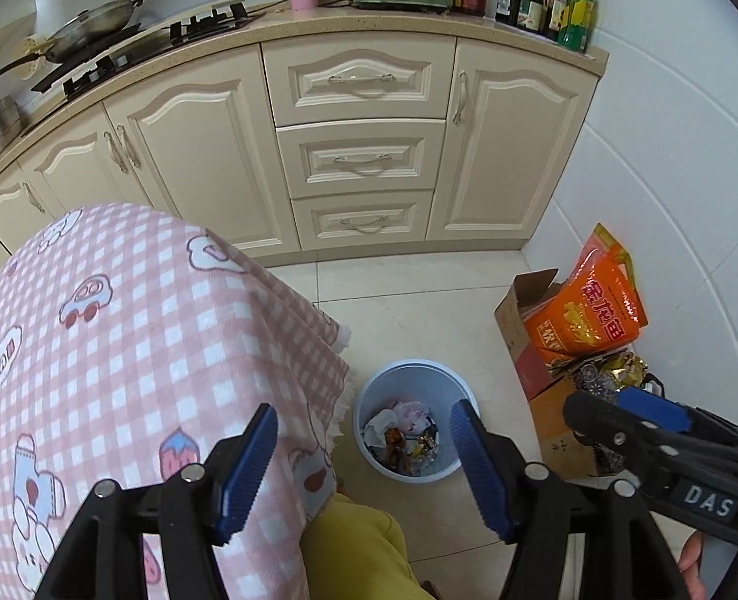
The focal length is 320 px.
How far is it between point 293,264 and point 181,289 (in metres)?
0.936

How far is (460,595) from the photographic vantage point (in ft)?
1.809

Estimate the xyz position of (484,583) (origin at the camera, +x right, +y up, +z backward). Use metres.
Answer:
(0.313, -0.737, -0.566)

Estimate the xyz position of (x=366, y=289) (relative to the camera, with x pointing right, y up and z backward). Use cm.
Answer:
(-0.8, 3.4, -105.4)

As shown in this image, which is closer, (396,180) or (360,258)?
(396,180)

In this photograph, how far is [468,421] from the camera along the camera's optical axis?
0.099 meters

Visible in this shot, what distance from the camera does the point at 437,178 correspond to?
84.7 cm

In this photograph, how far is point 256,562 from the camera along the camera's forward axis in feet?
0.341

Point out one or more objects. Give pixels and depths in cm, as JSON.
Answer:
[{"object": "light blue trash bin", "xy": [414, 375], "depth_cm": 67.7}, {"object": "pink checked cloth", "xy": [112, 352], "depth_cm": 16.1}, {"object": "orange bag", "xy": [591, 309], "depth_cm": 68.3}]

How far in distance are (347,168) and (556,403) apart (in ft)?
2.619

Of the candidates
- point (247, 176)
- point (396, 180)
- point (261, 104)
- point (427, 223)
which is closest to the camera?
point (261, 104)

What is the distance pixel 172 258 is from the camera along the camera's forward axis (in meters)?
0.202

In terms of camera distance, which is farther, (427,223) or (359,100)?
(427,223)

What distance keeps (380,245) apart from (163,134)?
2.450 feet

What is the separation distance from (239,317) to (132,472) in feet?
0.368

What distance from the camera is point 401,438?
0.762 meters

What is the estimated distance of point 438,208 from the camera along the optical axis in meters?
0.944

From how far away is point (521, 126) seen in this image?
0.698 m
